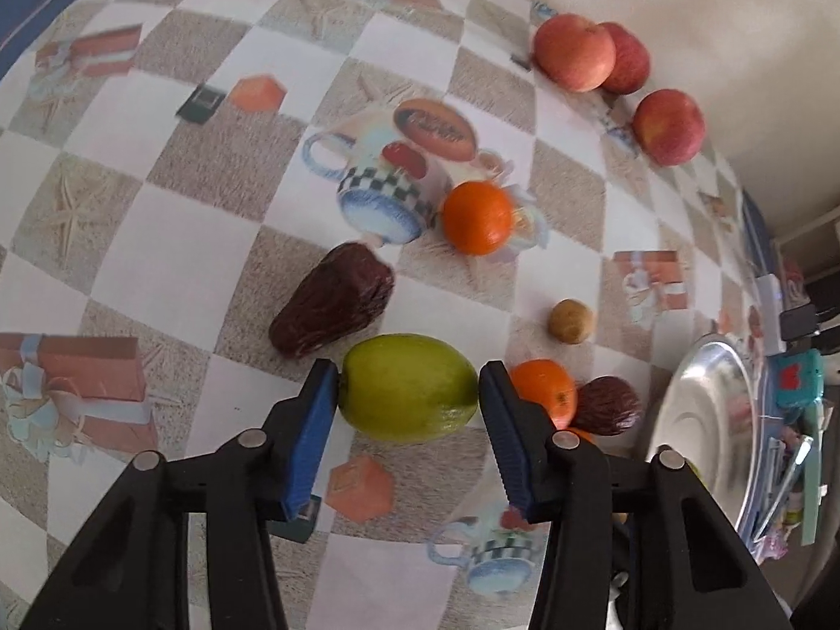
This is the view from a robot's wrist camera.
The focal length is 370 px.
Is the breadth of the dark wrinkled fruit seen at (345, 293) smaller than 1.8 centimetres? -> no
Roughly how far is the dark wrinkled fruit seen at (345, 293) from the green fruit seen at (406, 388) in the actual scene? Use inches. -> 1.8 inches
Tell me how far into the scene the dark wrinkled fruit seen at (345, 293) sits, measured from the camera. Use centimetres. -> 13.9 centimetres
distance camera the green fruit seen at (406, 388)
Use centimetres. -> 11.2 centimetres
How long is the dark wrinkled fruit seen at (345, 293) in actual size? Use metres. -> 0.054 metres
